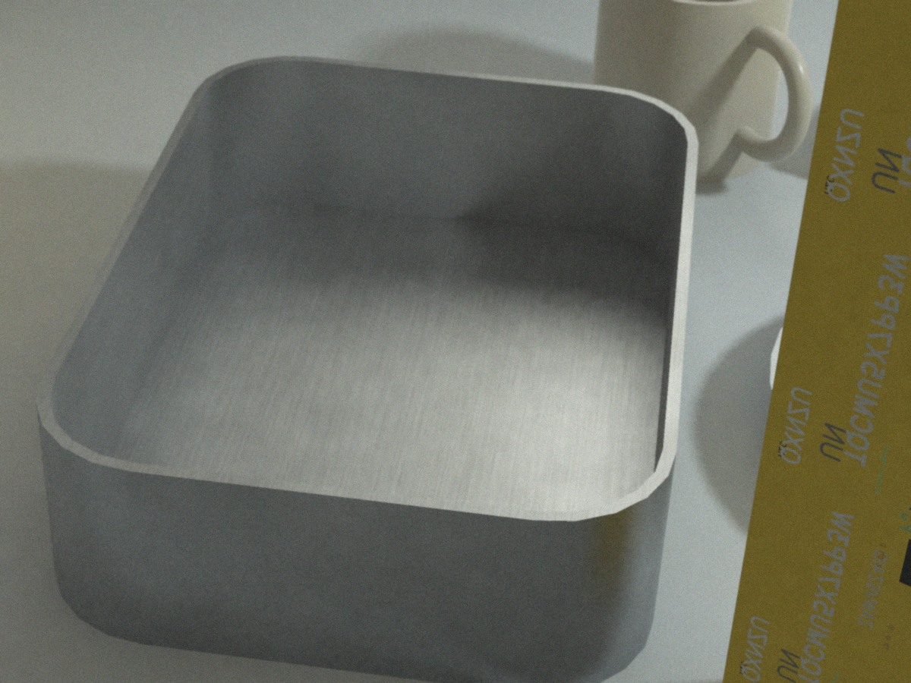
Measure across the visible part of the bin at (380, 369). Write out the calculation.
Physical size ≈ 19.6 cm
Opposite edges: (63, 338), (680, 400)
Size in pixels = sqrt((680 - 63)^2 + (400 - 338)^2) = 620 px
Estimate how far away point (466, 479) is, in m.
0.660
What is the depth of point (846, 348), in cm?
45.5
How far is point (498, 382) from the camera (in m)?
0.707
